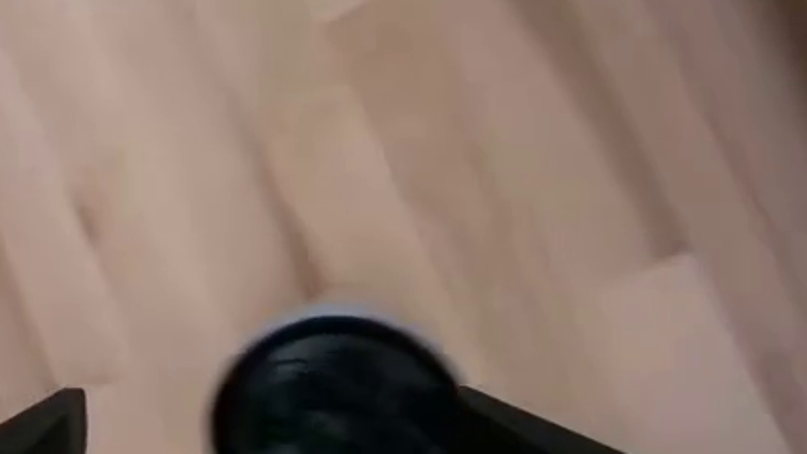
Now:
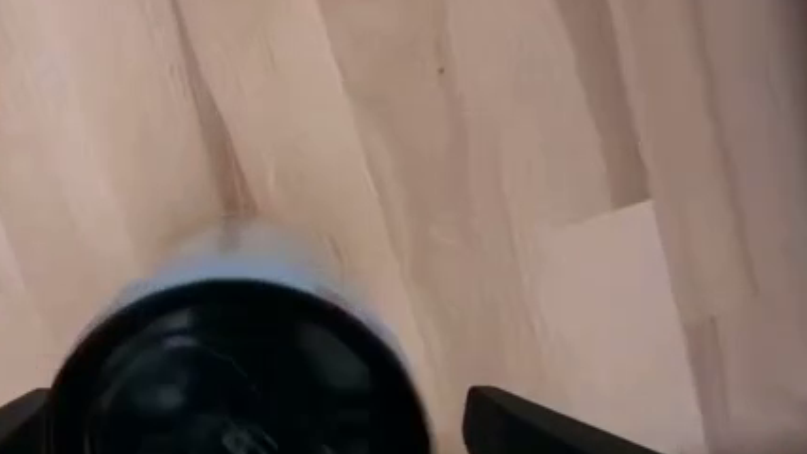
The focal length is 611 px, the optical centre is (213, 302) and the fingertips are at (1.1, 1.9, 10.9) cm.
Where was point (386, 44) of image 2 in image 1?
[430, 147]
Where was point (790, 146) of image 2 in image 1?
out of view
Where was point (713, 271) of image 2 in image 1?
[768, 312]
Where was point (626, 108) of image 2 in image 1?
[651, 176]
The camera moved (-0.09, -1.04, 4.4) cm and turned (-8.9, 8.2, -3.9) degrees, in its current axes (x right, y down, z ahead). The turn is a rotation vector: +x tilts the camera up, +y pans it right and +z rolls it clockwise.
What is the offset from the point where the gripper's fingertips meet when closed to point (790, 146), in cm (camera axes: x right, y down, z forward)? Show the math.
In image 1: out of view, so can't triangulate
Estimated depth ≈ 21.3 cm
Right of the camera ≈ 20.4 cm
Down from the camera ≈ -5.5 cm
From the fingertips = (right, down, depth) − fingertips = (20.4, -5.5, 21.3) − (1.1, 1.9, 10.9) = (19.3, -7.4, 10.4) cm
Between the fingers? no
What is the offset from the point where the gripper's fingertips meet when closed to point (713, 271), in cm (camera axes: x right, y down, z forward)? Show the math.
In image 1: (768, 312)
Lens distortion: small
Without the rotation = (768, 312) rotated by (8.9, -8.2, 3.9) degrees = (629, 252)
Parallax in x = 629 − 713 = -84 px
Pixels from centre = 629 − 213 = 416 px
Depth = (focal length × move right − pixels from centre × move ahead) / parallax = (611 × (-0.09) − 416 × 4.4) / (-84) = (-54.99 − 1830.4) / (-84) = -1885.39 / (-84) = 22.4 cm
Right of the camera ≈ 18.6 cm
Down from the camera ≈ -1.2 cm
From the fingertips = (right, down, depth) − fingertips = (18.6, -1.2, 22.4) − (1.1, 1.9, 10.9) = (17.5, -3.1, 11.5) cm
Between the fingers? no
